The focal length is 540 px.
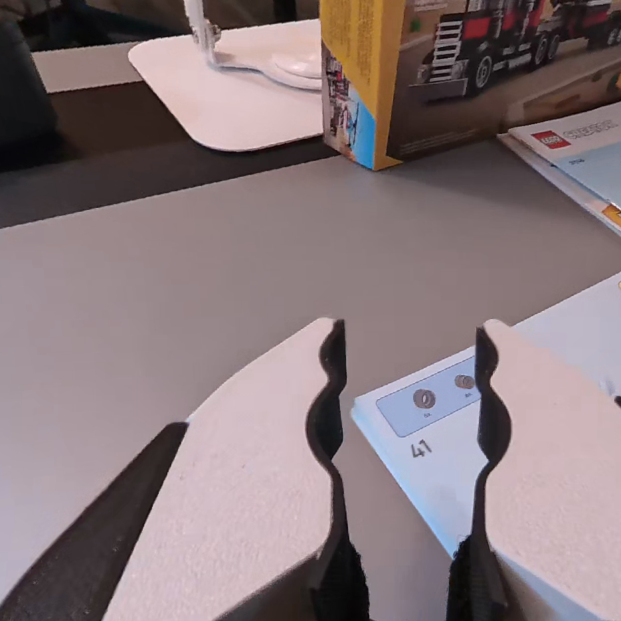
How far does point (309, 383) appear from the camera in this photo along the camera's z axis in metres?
0.104

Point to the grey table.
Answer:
(3, 349)

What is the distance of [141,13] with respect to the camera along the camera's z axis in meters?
2.435

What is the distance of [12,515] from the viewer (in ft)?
0.602

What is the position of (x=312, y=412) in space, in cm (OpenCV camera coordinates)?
(0.1, 1.9, 9.6)

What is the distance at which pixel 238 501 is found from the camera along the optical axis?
0.259 ft

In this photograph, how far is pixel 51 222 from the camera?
0.293m

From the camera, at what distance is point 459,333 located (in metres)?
0.228

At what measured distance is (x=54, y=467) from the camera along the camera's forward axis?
0.195 m

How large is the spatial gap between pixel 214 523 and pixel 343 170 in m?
0.272

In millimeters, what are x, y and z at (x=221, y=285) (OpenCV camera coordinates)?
(-36, -8, 256)

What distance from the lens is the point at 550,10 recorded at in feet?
0.996
